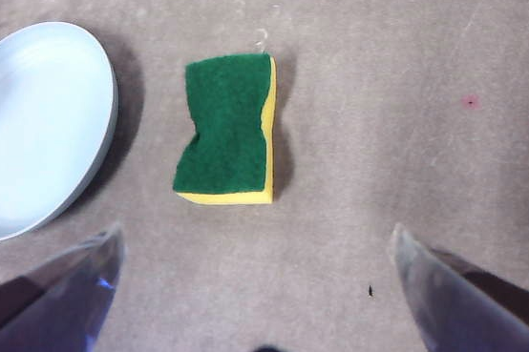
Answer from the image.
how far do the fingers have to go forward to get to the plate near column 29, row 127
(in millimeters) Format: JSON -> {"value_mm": 258}
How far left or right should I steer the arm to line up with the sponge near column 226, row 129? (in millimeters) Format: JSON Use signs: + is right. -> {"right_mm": -22}
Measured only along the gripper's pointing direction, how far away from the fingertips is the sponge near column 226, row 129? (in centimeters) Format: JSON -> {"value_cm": 15.7}
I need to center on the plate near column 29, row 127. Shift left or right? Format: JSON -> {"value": "left"}
